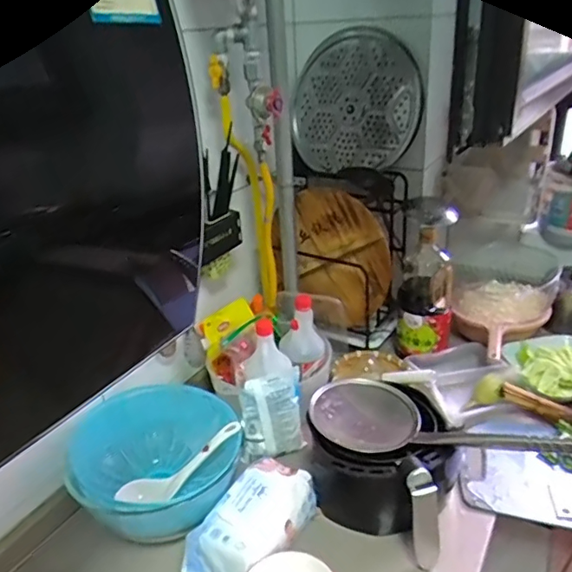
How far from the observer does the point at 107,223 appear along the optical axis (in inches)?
58.98

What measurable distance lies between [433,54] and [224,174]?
46.9 centimetres

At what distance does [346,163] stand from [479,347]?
1.595 feet

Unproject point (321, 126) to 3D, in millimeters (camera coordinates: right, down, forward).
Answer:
(78, -346, 1171)

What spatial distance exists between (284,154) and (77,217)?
2.406 feet

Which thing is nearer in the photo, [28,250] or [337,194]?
[337,194]

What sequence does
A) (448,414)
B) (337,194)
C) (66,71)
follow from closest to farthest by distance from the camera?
(448,414), (337,194), (66,71)

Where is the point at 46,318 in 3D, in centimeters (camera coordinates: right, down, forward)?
(-66.4, 9.0, 149.9)

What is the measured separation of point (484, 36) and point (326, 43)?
0.526m

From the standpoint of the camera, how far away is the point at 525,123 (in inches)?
29.64

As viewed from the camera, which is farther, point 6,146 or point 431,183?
point 6,146

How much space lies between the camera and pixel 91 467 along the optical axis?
33.92 inches

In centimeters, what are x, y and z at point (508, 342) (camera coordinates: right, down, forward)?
(47.4, 12.1, 115.3)

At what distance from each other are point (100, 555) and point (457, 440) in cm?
53.3

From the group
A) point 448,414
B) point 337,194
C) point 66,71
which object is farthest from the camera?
point 66,71

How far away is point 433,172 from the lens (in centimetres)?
116.9

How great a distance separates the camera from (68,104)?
1.418 metres

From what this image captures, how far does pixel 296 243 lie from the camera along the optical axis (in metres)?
1.153

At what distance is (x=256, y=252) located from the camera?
1128 millimetres

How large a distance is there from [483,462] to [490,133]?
1.741ft

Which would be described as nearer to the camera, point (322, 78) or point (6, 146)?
point (322, 78)

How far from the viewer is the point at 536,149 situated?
1.209 meters

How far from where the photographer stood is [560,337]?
3.801 ft
